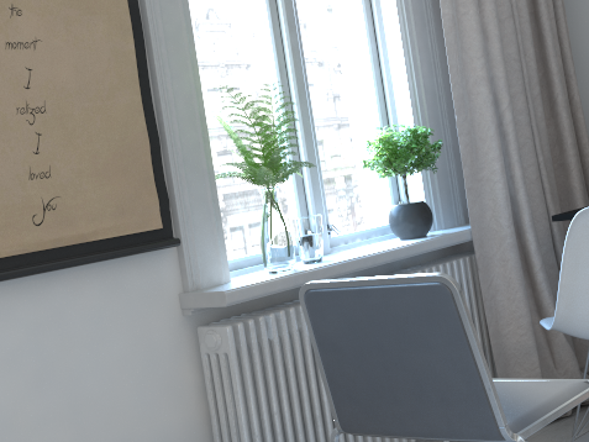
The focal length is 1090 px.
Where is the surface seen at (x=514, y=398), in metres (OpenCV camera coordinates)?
(0.50, 0.40, 2.49)

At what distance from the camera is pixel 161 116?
307cm

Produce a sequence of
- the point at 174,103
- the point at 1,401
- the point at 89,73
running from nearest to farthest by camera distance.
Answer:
1. the point at 1,401
2. the point at 89,73
3. the point at 174,103

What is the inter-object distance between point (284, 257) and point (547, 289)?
1.19 meters

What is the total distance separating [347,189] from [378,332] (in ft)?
5.22

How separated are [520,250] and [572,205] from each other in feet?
1.21

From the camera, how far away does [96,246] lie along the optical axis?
2.85 m

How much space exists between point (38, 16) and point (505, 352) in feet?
6.83

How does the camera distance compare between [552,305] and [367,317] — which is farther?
[552,305]

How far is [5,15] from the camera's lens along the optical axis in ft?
8.83

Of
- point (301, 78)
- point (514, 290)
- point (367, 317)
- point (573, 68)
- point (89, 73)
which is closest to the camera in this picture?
point (367, 317)

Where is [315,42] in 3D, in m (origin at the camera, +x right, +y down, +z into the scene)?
(0.07, -0.62, 3.80)

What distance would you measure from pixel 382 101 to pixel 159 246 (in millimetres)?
1337

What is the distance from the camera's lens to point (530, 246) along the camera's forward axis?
3942mm

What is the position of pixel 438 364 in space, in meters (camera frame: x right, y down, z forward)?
(0.30, 0.29, 2.24)

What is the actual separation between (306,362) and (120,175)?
0.80 m

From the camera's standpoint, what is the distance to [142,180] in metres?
2.97

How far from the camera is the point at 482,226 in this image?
3.90 meters

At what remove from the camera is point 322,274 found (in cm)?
326

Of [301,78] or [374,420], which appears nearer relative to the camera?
[374,420]

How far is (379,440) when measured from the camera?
3453mm

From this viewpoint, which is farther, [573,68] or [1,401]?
[573,68]

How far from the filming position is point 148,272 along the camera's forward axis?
3012mm
